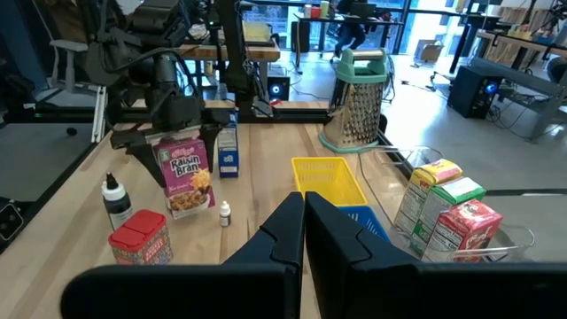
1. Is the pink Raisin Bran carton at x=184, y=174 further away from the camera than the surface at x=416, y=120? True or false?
False
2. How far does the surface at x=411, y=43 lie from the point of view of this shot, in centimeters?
468.3 centimeters
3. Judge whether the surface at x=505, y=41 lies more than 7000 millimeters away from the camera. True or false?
False
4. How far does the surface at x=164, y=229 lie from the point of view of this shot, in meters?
0.396 meters
